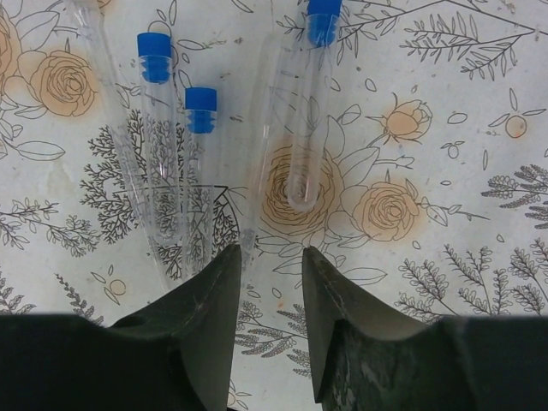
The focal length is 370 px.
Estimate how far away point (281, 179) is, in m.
0.160
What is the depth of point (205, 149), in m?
0.158
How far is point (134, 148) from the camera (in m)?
0.158
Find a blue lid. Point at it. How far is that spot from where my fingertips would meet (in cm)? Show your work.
Where the fingertips would meet: at (271, 255), depth ≈ 14.9 cm
Blue lid: at (155, 42), depth ≈ 14.1 cm
Ahead = object depth − fingertip depth = 14.1 − 14.9 = -0.8 cm
Right of the fingertips ≈ -4.5 cm
Down from the fingertips ≈ -8.3 cm
Total distance = √(ahead² + right² + down²) = √((-0.8)² + (-4.5)² + (-8.3)²) = 9.5 cm
